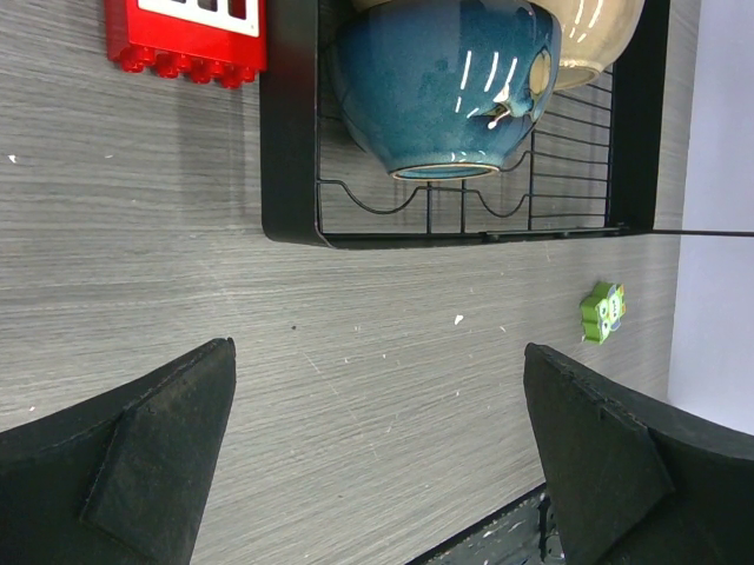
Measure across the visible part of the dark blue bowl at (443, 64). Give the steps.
True size ~ 10.5 cm
Edges: (335, 90), (550, 90)
Apparent size = 550 - 335 = 215 px
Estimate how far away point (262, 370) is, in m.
0.298
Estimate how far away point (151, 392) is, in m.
0.097
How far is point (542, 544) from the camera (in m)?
0.545
